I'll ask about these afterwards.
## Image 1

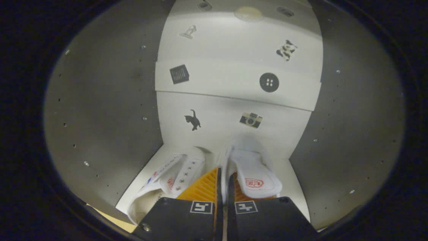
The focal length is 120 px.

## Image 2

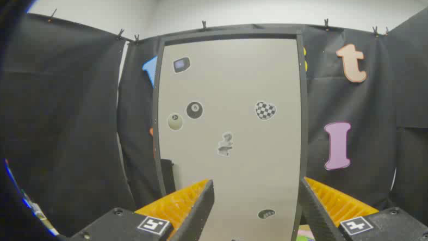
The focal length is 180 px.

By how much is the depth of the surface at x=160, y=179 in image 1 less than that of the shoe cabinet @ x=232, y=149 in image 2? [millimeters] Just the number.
271
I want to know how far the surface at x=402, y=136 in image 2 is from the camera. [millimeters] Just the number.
518
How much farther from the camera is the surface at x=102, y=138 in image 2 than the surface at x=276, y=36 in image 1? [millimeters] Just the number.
1008
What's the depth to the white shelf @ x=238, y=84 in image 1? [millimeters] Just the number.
214
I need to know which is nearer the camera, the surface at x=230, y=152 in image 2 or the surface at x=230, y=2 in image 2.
surface at x=230, y=152 in image 2
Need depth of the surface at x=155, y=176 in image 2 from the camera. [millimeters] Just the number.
1186
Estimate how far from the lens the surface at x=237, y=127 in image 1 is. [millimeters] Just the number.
252
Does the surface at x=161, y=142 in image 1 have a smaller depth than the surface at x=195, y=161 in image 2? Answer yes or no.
yes
